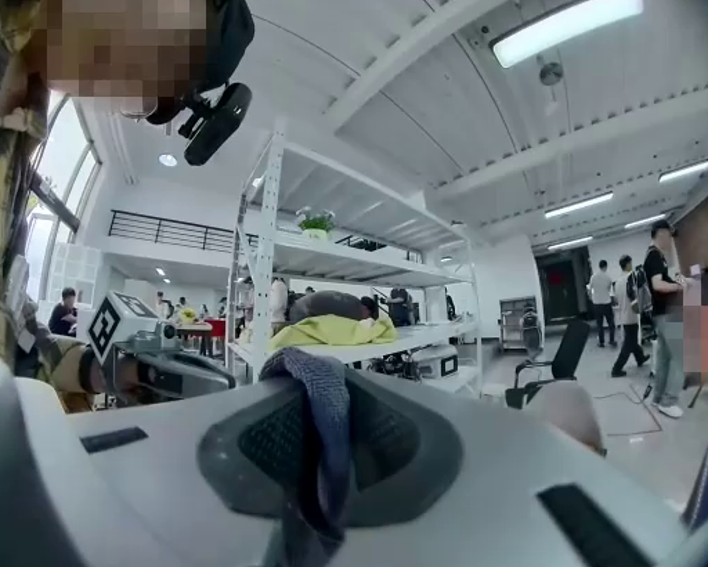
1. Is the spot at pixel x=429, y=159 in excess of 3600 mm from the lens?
Nope
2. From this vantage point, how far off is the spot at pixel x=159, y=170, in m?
4.30 m
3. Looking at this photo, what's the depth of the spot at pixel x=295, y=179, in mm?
975 mm
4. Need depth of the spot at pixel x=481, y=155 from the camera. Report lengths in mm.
2088 mm
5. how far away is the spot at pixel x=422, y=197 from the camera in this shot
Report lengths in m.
2.48 m
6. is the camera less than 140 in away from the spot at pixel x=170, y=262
Nope
